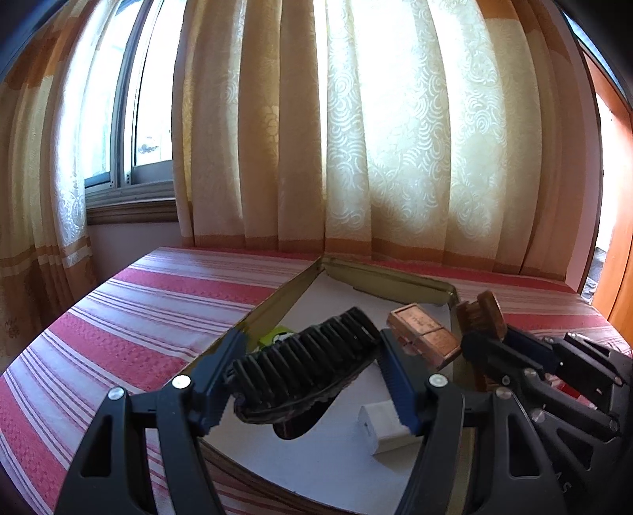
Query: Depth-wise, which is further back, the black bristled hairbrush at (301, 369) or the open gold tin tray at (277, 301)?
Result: The open gold tin tray.
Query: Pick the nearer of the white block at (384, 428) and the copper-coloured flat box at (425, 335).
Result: The white block.
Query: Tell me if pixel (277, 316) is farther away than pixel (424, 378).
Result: Yes.
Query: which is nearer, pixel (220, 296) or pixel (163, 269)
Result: Pixel (220, 296).
